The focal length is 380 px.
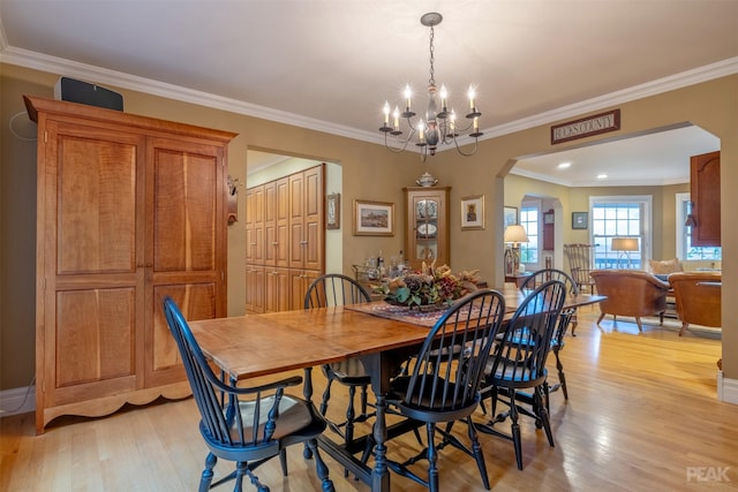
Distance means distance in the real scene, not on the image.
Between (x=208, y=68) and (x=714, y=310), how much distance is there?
5829 mm

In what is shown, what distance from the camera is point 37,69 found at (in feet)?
8.89

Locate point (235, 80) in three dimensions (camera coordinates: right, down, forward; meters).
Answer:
(-1.08, -1.35, 3.07)

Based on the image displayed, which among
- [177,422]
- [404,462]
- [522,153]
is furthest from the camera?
[522,153]

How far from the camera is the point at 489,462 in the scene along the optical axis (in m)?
2.04

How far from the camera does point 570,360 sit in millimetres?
3818

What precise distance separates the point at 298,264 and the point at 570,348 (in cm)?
347

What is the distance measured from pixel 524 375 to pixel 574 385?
1.47 m

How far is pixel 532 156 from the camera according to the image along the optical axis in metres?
4.15

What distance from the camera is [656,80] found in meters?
3.09

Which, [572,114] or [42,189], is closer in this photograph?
[42,189]

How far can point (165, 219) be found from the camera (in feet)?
8.96

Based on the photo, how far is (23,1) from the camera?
83.0 inches

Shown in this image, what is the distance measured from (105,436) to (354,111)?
3.26m

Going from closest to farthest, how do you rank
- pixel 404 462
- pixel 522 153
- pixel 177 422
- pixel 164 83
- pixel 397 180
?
pixel 404 462 < pixel 177 422 < pixel 164 83 < pixel 522 153 < pixel 397 180

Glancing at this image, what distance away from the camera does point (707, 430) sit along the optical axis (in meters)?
2.37

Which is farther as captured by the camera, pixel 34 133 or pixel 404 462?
pixel 34 133

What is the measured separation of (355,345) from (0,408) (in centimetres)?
276

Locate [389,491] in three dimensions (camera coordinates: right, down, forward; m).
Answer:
(0.08, 1.03, 1.58)

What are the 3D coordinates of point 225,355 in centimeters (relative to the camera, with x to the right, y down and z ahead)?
(-53, 40, 138)

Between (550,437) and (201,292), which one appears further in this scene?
(201,292)

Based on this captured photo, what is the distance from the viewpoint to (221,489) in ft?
6.02

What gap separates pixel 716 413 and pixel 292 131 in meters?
4.20
